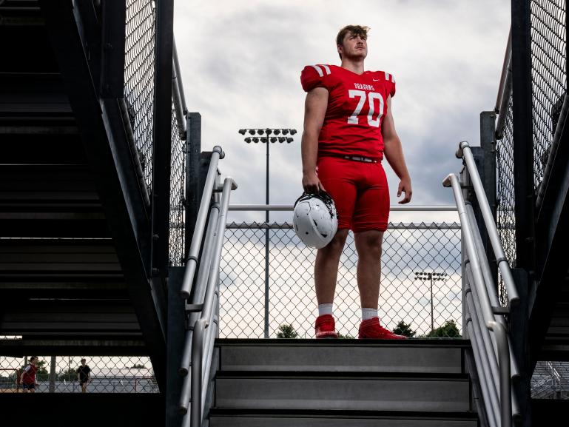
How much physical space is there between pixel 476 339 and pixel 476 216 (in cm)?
98

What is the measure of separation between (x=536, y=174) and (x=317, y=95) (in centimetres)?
165

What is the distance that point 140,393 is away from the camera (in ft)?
19.0

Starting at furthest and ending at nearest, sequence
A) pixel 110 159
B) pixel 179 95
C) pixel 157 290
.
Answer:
pixel 179 95
pixel 157 290
pixel 110 159

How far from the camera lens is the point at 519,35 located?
4646 millimetres

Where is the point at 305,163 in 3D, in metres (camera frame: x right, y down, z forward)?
(0.13, -0.31, 5.49)

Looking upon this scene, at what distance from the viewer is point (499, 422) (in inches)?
166

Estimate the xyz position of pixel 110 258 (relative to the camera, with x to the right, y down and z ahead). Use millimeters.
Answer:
(-1045, 271, 5353)

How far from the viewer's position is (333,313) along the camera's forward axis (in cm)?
605

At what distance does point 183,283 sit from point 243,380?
2.75ft

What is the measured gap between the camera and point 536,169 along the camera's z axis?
15.1 ft

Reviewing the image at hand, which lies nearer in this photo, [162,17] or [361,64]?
[162,17]

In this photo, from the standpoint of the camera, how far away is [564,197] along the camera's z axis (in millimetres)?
3981

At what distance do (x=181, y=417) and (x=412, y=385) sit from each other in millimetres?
1314

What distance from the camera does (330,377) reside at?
5.02 metres

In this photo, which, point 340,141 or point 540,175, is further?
point 340,141

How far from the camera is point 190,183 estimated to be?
579 centimetres

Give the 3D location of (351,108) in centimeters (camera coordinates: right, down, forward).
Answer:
(43, -68, 569)

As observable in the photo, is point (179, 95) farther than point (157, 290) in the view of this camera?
Yes

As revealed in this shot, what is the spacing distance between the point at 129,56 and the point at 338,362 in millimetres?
2147

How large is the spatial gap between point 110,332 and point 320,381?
5.61 ft

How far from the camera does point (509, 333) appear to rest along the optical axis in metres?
4.42

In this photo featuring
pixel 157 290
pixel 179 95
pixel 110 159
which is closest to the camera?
pixel 110 159
